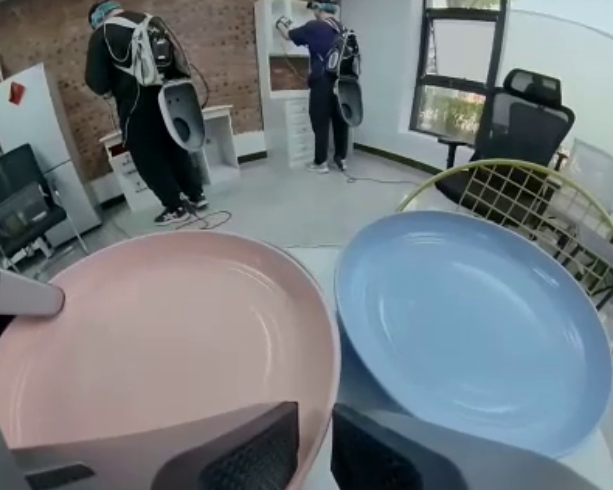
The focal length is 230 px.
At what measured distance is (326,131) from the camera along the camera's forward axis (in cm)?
228.2

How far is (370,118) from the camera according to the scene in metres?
3.08

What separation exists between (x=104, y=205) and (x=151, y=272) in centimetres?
299.2

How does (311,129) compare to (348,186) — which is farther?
(311,129)

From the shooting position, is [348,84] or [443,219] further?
[348,84]

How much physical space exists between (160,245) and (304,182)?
2.20 m

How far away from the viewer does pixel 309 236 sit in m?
1.49

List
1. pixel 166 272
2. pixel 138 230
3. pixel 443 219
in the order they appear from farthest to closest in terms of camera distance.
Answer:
pixel 138 230 > pixel 443 219 > pixel 166 272

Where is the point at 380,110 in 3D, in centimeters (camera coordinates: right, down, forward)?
(95.0, -179.3, 291.2)

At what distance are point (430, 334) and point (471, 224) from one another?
14.8 centimetres

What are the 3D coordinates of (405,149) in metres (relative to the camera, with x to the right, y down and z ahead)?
(1.226, -1.234, 2.814)

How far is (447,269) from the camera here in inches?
8.25

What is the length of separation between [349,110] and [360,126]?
1.27 metres

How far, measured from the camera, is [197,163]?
235.7 cm

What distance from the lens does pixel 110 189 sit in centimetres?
220.5

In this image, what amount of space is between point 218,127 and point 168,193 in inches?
44.73

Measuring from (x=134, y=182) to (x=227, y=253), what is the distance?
2.38 metres

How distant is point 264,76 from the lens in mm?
2491

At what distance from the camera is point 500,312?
0.541 feet

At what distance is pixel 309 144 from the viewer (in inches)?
106.43

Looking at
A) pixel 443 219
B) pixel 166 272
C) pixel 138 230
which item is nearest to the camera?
pixel 166 272

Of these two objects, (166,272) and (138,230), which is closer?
(166,272)

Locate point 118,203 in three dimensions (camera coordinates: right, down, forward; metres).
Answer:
(-2.089, -0.536, 2.291)
